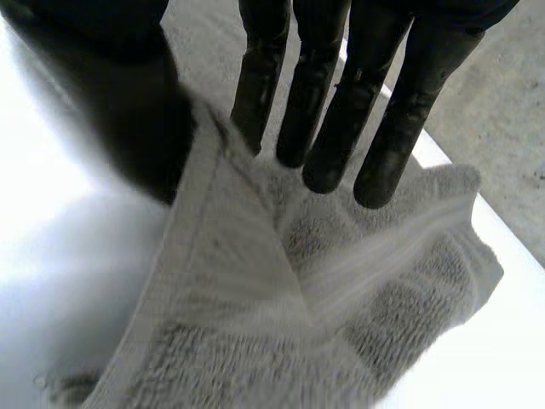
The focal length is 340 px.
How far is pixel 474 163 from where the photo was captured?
21.46 inches

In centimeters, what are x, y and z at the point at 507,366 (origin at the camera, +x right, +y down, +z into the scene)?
(24.2, 16.8, 33.8)

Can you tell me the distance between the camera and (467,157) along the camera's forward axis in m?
0.552

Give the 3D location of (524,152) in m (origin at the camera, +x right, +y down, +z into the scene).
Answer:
(0.382, -0.074, 0.497)

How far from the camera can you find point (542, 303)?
43.0 cm

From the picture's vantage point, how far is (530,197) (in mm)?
495

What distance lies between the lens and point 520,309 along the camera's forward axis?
402 mm

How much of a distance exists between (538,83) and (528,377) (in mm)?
397

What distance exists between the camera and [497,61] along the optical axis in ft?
1.687

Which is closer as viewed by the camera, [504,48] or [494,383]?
[494,383]

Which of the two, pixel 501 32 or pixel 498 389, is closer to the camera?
pixel 498 389

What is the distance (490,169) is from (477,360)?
328 millimetres

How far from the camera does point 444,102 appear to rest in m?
0.571

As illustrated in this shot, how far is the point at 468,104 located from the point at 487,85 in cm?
3.6

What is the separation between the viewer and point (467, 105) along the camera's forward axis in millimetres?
547

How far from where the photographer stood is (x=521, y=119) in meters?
0.498

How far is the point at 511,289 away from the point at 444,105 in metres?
0.316

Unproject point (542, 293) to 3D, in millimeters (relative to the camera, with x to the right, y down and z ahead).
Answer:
(365, 123, 444)

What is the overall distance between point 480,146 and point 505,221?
4.95 inches
